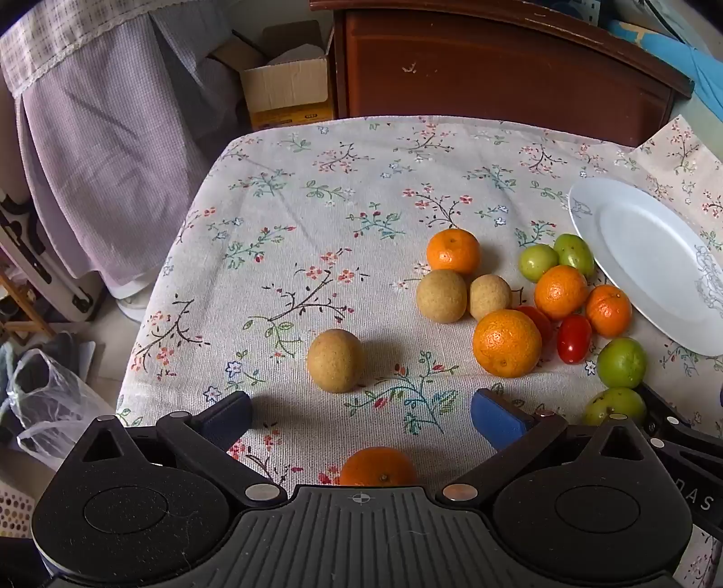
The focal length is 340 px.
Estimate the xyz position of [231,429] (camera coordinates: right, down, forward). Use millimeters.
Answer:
(-50, 45, 118)

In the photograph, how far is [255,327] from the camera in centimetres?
17.9

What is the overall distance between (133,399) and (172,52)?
0.41 metres

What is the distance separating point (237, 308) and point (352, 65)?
27.2 cm

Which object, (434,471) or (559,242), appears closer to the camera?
(434,471)

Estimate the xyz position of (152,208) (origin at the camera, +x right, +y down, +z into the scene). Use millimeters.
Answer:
(-313, -155, 416)

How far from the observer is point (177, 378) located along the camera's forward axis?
158 millimetres

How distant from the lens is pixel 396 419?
148mm

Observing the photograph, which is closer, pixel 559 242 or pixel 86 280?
pixel 559 242

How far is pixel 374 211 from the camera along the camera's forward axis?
0.24 meters

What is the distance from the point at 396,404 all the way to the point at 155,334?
143mm

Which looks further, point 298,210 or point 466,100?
point 466,100

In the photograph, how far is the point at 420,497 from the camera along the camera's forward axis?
2.33 inches

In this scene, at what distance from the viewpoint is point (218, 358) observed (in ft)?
0.55

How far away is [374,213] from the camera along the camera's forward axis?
23.8 cm

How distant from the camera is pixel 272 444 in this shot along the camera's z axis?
0.462ft

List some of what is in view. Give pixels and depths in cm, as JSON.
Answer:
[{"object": "large orange", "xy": [507, 343], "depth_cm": 14.2}, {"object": "lone tan round fruit", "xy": [335, 361], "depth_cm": 14.3}, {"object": "small orange", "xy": [378, 467], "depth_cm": 11.2}, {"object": "cardboard box", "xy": [285, 86], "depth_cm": 38.7}, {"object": "dark wooden cabinet", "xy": [497, 68], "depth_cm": 26.6}]

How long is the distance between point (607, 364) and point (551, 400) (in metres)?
0.04
